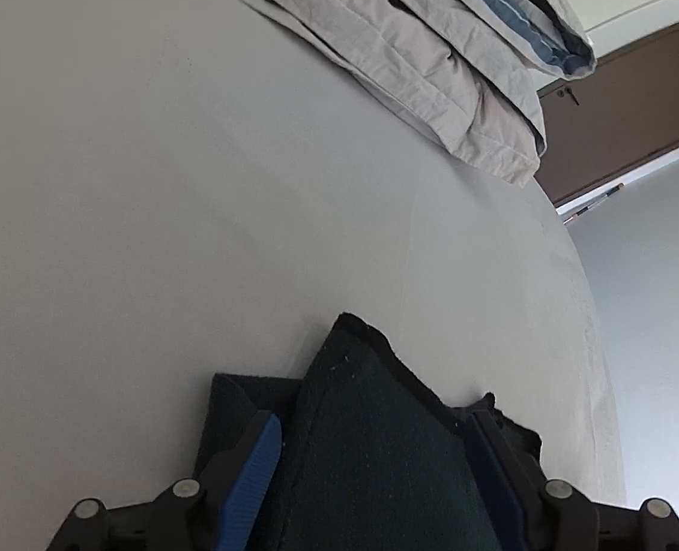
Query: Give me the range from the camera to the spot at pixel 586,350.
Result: 69.2 cm
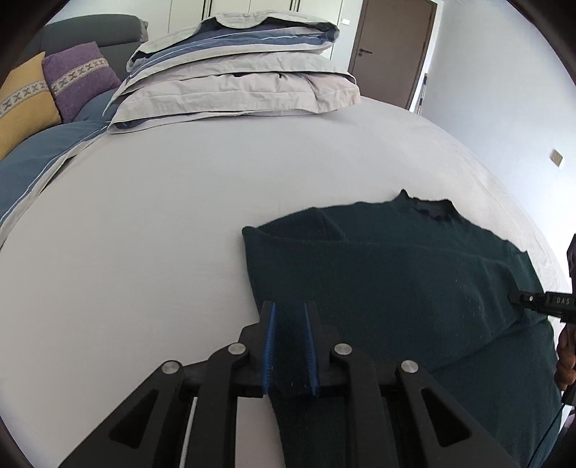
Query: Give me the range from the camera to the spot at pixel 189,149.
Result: 33.5 cm
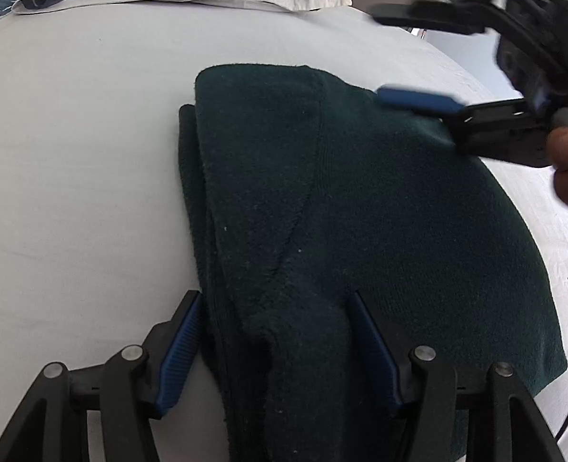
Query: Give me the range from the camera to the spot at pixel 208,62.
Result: 25.0 cm
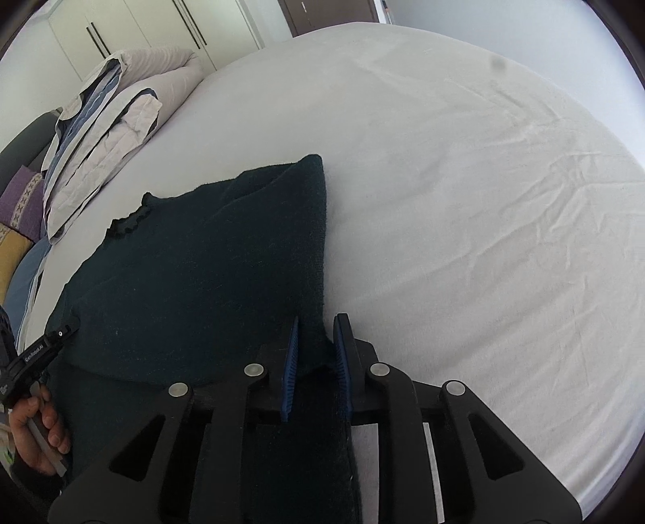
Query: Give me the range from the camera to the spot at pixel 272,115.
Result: 29.6 cm
